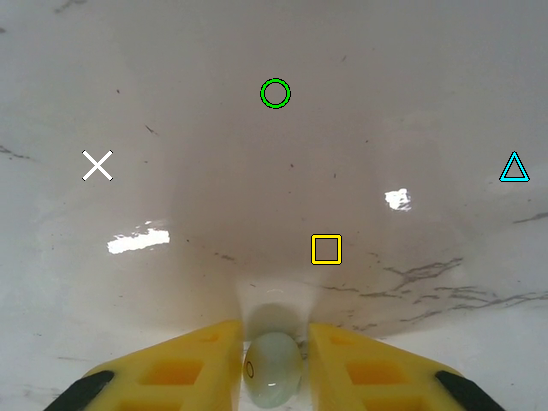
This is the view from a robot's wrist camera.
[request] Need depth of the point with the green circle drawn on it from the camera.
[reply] Approx. 6.1 cm.
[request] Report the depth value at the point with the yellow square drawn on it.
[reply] Approx. 7.9 cm.
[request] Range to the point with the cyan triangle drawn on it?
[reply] Approx. 6.7 cm.
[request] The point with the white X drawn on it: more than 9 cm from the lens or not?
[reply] No.
